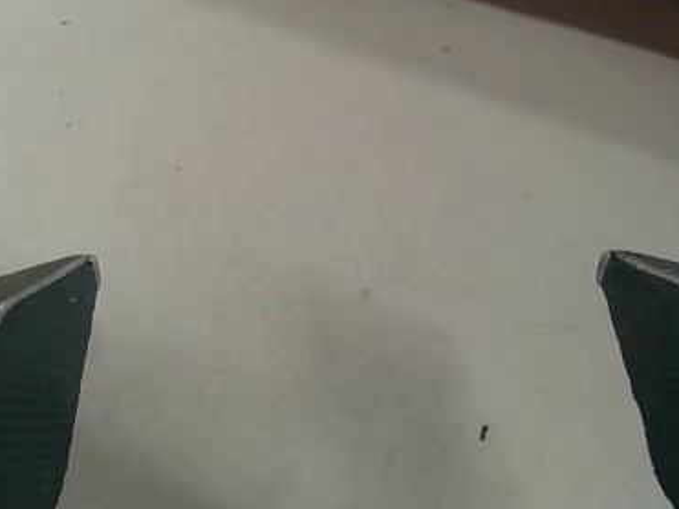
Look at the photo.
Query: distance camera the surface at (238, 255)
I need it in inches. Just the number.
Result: 5.6
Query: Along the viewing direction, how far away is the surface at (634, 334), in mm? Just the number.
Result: 94
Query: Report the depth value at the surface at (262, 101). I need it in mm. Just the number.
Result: 168
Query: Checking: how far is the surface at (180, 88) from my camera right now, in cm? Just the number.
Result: 16.5
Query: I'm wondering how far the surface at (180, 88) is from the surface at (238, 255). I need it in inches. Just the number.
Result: 1.9
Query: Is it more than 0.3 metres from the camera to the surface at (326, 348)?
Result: no
